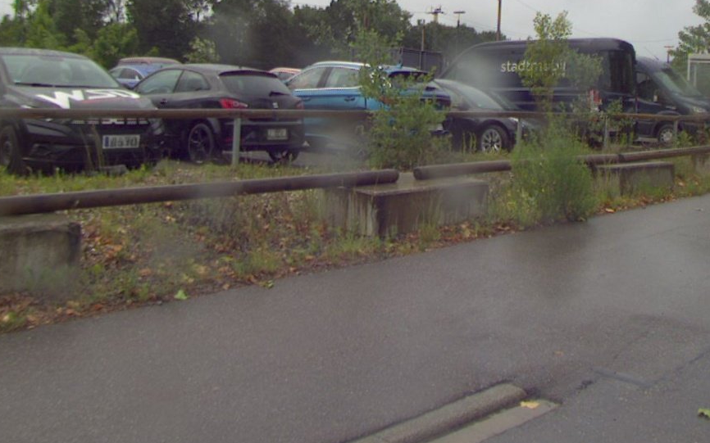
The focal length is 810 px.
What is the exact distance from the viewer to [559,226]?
317 inches

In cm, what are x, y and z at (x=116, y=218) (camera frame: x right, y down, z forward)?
(-193, -3, 665)

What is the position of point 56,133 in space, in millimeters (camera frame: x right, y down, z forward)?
(-3107, -886, 8452)

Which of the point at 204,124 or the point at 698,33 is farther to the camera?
the point at 698,33

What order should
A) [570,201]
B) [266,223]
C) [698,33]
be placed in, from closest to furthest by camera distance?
1. [266,223]
2. [570,201]
3. [698,33]

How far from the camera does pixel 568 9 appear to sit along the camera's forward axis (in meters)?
13.5

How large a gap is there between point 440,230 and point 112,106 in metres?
3.73

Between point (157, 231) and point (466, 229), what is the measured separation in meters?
2.83

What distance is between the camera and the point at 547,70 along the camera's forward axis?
13.8 m

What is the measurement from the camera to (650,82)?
71.0 feet

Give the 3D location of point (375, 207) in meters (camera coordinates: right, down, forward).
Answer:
(0.17, -0.12, 7.15)

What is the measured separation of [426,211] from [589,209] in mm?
2039

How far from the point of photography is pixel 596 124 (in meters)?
14.1

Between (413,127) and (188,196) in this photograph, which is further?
(413,127)

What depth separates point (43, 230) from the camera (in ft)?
16.4

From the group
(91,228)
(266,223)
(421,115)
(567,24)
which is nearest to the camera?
(91,228)

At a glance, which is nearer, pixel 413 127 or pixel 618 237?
pixel 618 237

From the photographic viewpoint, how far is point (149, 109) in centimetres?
864

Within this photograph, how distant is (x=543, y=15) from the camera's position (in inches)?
527

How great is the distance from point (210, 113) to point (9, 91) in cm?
220

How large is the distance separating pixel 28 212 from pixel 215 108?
423 centimetres

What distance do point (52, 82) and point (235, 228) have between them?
13.6ft

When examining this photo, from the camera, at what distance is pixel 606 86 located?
641 inches
